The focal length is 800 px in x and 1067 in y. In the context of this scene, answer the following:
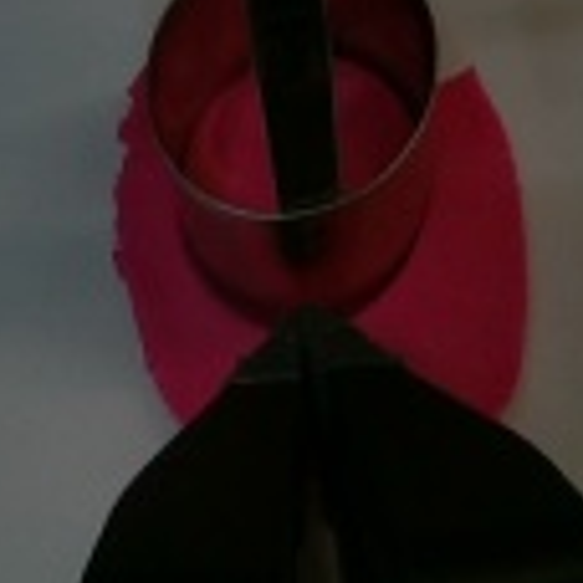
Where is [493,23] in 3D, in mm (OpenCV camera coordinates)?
(49, -49, 191)

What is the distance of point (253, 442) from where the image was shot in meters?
0.098

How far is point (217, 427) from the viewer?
10.2 cm

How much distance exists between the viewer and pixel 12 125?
0.196 meters

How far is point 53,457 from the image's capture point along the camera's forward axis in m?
0.161

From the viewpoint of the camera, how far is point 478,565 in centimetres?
7.4

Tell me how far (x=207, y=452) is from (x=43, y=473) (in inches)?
3.02

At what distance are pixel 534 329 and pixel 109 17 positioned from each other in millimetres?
122

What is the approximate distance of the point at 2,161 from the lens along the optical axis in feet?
0.632

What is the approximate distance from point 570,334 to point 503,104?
0.148ft

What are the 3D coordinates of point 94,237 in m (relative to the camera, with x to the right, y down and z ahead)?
(-0.045, -0.009, 0.181)

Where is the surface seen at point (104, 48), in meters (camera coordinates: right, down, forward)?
(-0.048, -0.047, 0.203)

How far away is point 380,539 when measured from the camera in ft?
0.283

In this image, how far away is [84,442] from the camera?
161 millimetres

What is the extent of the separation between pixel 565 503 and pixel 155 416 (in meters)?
0.097

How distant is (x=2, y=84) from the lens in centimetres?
20.2
